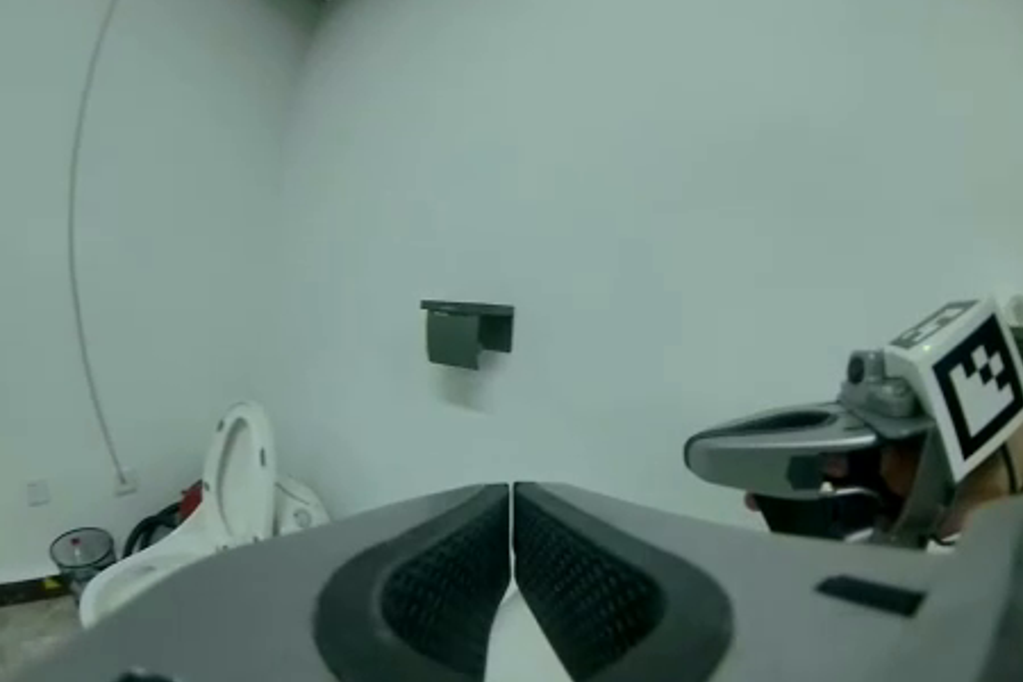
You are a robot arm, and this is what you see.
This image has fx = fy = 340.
For the dark bracket, is its width over 0.07 meters? Answer: yes
Determine the length of the dark bracket. Report lengths in metres. Round it. Answer: 0.18 meters
Need depth of the dark bracket from the camera. Report lengths in metres. Round it. Answer: 0.65 meters
